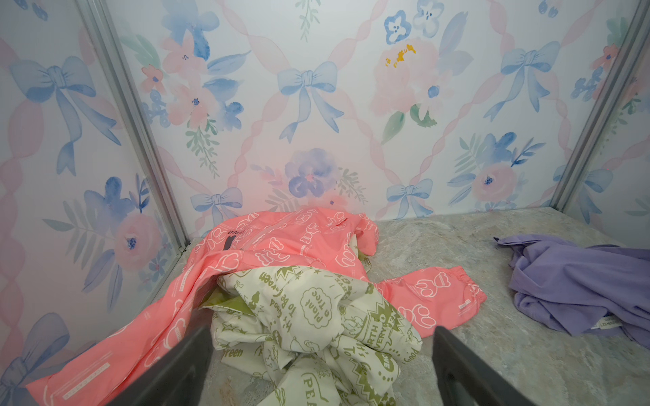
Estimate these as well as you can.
<question>how far left-right is the pink jacket relative to the hand</question>
<answer>22.7 cm to the right</answer>
<question>how far is the pink jacket in front of gripper along the direction its pointing</question>
<answer>25.2 cm</answer>
